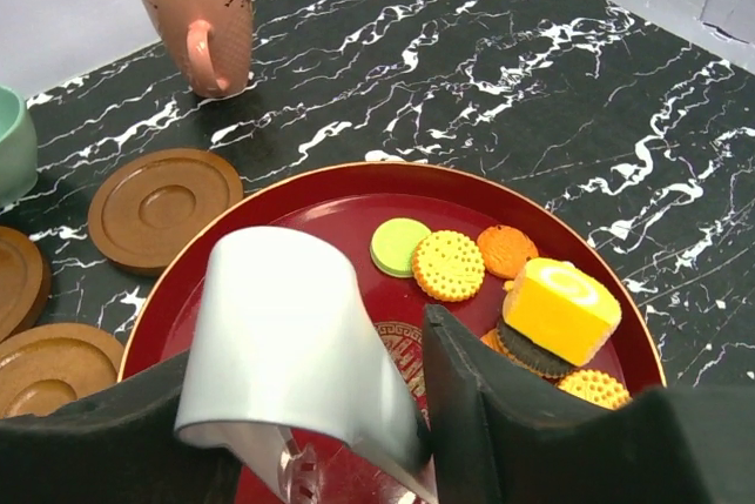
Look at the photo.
Question: How far apart are the jaw tips and the round orange biscuit at x=506, y=247?
Answer: About 22.2 centimeters

